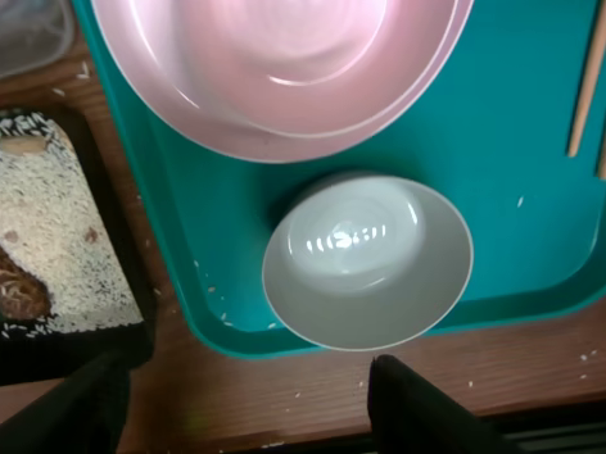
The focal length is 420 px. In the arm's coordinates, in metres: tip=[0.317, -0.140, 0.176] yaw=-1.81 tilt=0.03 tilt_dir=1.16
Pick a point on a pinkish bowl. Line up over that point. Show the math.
Pinkish bowl: pixel (276, 87)
Spot straight below the gripper: (256, 162)
Offset right in the picture ≈ 0.010 m
Offset up in the picture ≈ 0.039 m
Picture right, in the arm's axes = (cos(yaw), sin(yaw)) = (cos(-1.81), sin(-1.81)) = (-0.237, -0.972)
Picture up, in the arm's axes = (-sin(yaw), cos(yaw)) = (0.972, -0.237)
Move = offset right · picture right + offset up · picture up = 0.010 · (-0.237, -0.972) + 0.039 · (0.972, -0.237) = (0.036, -0.019) m
Target = tip + move = (0.317, -0.140) + (0.036, -0.019) = (0.353, -0.159) m
Distance to move = √(0.036² + (-0.019)²) = 0.041 m
Already lined up (within 0.02 m)? 0.041 ≥ 0.02, so no
